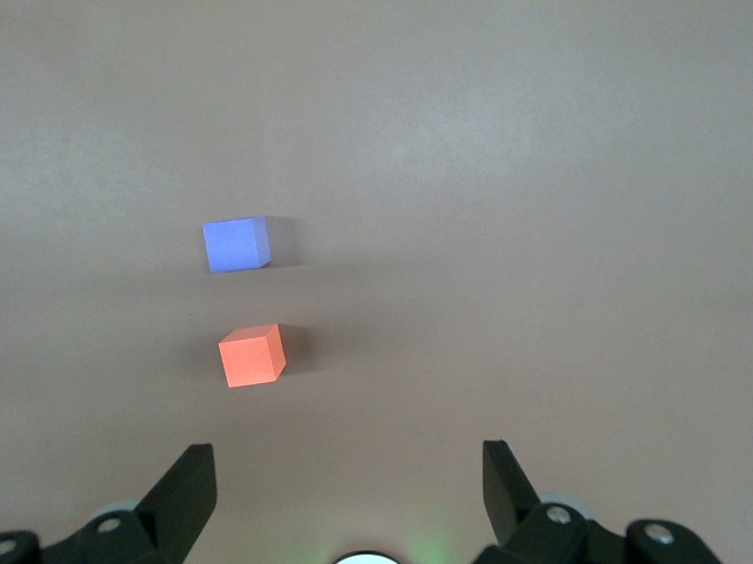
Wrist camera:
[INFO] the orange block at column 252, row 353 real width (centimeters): 7.7
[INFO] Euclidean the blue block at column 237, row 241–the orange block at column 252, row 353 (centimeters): 14.0
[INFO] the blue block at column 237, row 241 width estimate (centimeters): 7.4
